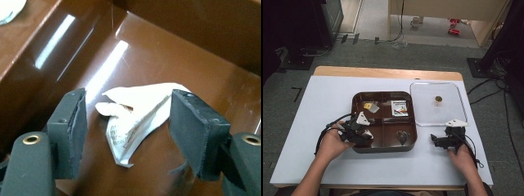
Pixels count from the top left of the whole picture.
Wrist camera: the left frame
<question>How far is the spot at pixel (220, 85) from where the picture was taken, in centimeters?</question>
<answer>13.2 centimeters</answer>
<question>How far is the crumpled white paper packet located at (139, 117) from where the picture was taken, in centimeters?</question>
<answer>11.1 centimeters</answer>
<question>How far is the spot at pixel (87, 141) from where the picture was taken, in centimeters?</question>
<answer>12.0 centimeters</answer>
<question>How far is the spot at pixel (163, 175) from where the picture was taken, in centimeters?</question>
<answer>11.8 centimeters</answer>
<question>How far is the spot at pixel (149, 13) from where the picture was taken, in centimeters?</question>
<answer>13.2 centimeters</answer>
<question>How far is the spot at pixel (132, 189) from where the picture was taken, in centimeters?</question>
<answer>11.5 centimeters</answer>
